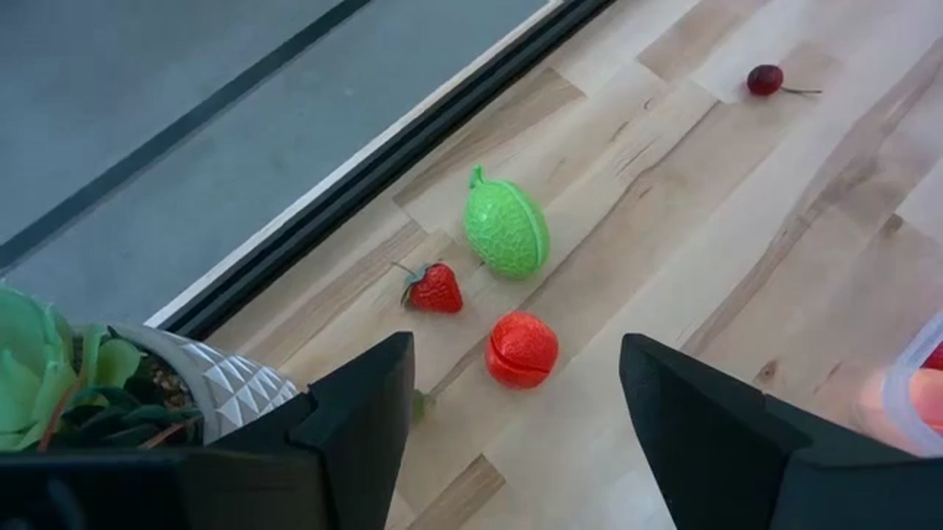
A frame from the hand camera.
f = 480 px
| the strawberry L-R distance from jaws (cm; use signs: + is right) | -3.7 |
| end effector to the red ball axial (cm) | 14.6 |
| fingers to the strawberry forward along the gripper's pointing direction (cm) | 18.3 |
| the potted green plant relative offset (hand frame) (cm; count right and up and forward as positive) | (-14.7, -3.7, 4.7) |
